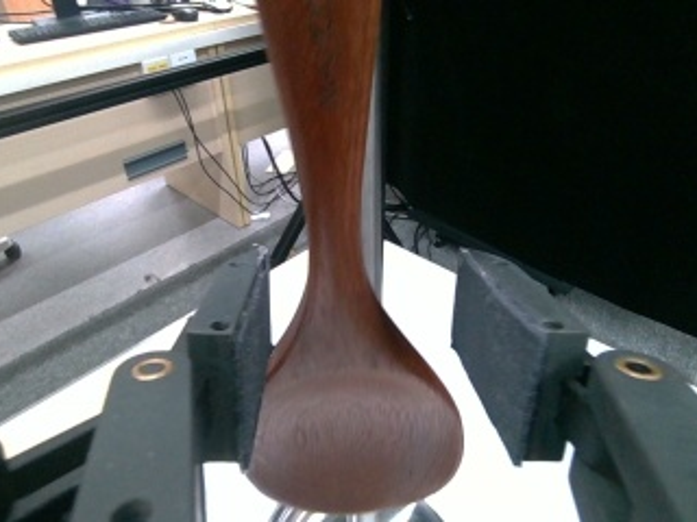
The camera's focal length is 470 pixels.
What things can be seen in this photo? A brown wooden utensil, dark gripper jaws, a white surface, a desk with a keyboard, some cables and a large black panel are in view.
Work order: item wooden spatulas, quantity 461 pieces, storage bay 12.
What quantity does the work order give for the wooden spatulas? The work order gives a quantity of 461 pieces.
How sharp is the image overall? Slightly soft and blurry
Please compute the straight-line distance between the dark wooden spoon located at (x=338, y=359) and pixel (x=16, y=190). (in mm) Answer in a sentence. The real-world distance between the dark wooden spoon located at (x=338, y=359) and pixel (x=16, y=190) is approximately 1392 millimetres.
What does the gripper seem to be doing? Grasping or releasing a wooden utensil
